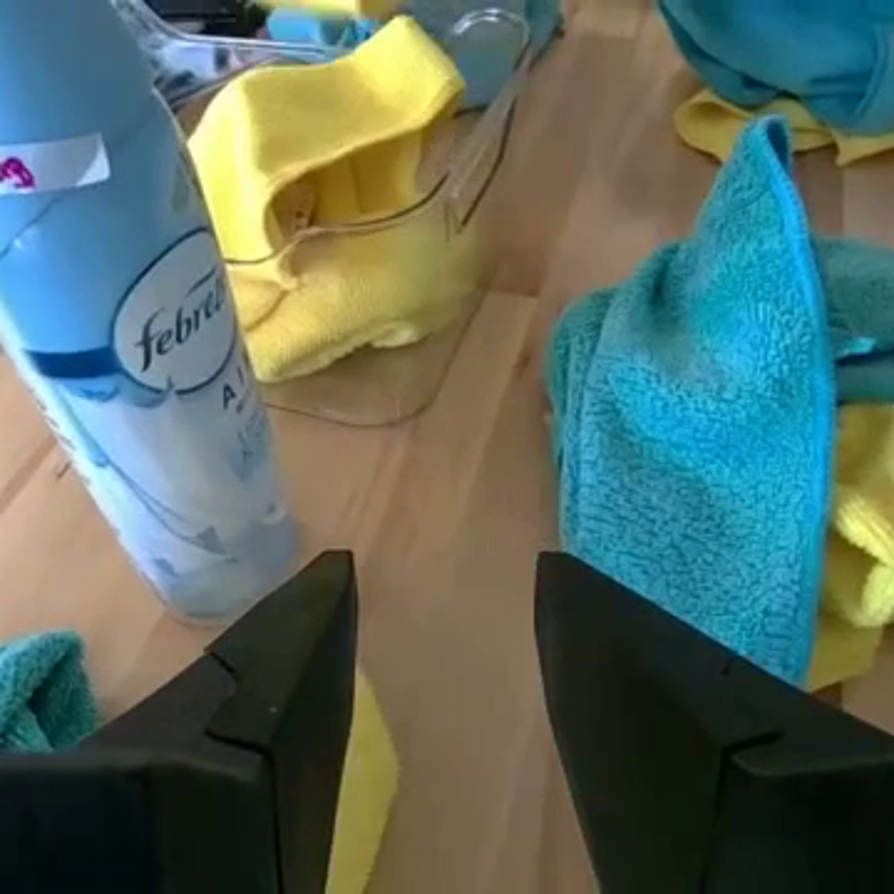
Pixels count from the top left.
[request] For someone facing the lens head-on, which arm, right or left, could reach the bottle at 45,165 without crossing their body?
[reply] right
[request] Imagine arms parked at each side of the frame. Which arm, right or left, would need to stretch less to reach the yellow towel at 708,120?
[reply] right
